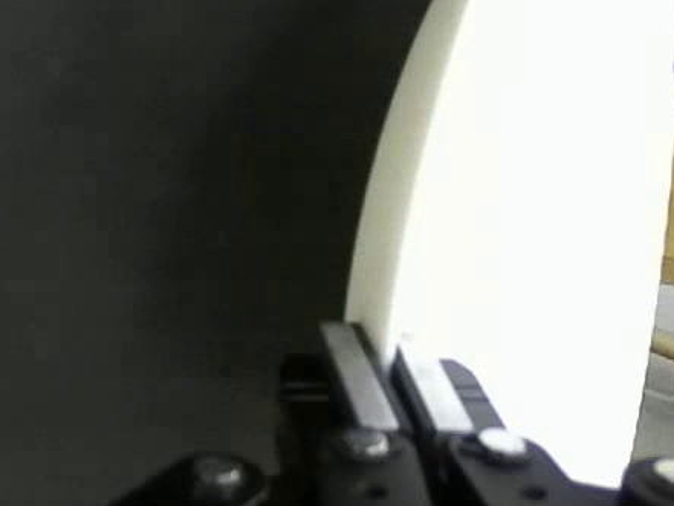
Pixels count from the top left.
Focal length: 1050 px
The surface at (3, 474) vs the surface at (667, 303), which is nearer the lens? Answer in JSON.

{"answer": "surface at (3, 474)"}

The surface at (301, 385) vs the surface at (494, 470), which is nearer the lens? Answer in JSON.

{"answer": "surface at (494, 470)"}

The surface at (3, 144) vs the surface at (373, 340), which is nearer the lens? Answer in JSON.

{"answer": "surface at (3, 144)"}

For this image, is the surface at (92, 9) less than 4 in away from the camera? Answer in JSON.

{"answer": false}

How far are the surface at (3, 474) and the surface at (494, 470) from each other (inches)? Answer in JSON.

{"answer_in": 3.0}

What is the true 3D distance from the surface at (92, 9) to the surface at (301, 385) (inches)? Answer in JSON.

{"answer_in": 2.5}

